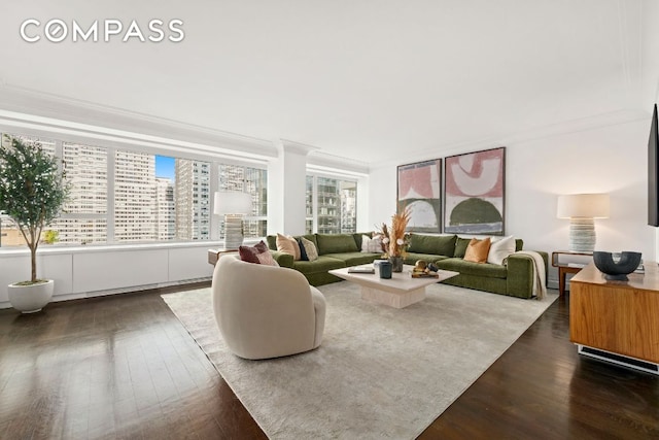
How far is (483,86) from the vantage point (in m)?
3.07

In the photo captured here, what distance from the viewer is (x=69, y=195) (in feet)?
12.7

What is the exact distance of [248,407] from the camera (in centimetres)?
164

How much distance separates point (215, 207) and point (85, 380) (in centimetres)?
274

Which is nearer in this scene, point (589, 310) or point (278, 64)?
point (589, 310)

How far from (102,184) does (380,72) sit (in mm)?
4438

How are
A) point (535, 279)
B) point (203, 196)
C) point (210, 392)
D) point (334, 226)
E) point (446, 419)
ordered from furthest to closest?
1. point (334, 226)
2. point (203, 196)
3. point (535, 279)
4. point (210, 392)
5. point (446, 419)

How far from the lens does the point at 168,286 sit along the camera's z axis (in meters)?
4.59

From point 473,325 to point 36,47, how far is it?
4774 mm

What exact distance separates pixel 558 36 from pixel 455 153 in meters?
3.39

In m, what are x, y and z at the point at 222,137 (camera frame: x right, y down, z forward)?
(-1.89, -1.46, 4.97)

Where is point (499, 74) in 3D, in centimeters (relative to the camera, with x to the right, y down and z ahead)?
(172, -146, 283)

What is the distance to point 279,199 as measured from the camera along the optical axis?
566 cm

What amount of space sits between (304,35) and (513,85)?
7.67 ft

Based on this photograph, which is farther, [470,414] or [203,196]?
[203,196]

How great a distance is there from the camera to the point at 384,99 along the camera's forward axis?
3.46m

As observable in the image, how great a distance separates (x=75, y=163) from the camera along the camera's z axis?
416 centimetres

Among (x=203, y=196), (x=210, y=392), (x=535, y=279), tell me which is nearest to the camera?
(x=210, y=392)

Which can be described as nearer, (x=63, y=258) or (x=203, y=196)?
(x=63, y=258)

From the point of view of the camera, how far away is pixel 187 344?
8.19 ft

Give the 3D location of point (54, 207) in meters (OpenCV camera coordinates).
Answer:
(-3.35, -0.15, 3.41)

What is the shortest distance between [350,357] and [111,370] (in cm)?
177

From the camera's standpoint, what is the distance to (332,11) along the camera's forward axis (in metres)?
1.98
